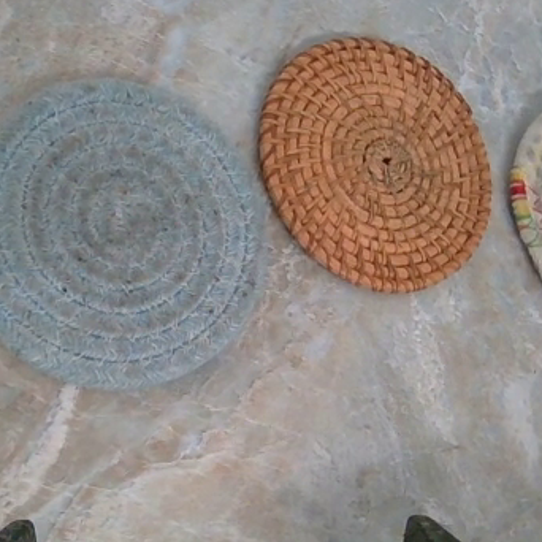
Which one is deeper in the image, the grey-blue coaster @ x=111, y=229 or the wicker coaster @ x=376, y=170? The wicker coaster lies farther out.
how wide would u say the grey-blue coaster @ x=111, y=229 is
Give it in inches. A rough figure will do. About 4 in.
